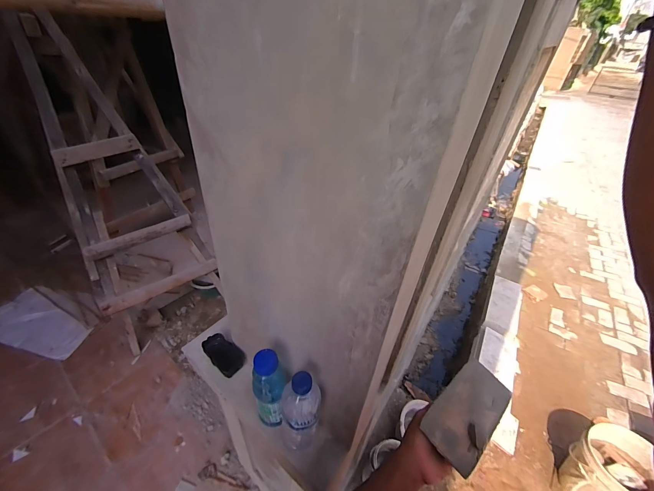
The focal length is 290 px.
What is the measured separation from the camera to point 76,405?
121.2 cm

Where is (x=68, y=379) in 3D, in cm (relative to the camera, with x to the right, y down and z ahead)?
(-114.8, 59.6, 127.8)

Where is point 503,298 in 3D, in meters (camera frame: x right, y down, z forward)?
(1.183, 0.357, 1.931)

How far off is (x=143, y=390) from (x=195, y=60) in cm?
145.8

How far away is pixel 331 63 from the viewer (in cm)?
23.3

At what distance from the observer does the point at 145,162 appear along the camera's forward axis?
3.949ft

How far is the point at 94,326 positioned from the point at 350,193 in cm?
173.6

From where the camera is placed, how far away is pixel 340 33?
217mm

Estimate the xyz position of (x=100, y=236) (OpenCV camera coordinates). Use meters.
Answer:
(-0.896, -0.036, 1.138)

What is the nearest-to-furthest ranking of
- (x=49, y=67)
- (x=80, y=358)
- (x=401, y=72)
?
(x=401, y=72)
(x=49, y=67)
(x=80, y=358)

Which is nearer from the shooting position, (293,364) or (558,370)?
(293,364)

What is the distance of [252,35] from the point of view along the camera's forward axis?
26.7cm

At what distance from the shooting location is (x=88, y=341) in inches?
55.53

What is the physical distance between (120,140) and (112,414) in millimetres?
1119

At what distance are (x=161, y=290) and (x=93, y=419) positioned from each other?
567mm

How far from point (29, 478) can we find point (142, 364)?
18.48 inches

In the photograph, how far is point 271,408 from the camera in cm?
52.8

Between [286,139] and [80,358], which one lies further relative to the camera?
[80,358]

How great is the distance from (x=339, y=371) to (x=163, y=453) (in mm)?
1142

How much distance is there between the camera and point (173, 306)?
1.593 metres

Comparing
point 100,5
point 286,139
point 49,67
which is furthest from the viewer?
point 49,67

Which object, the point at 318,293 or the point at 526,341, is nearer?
the point at 318,293

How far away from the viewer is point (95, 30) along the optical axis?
1332 mm
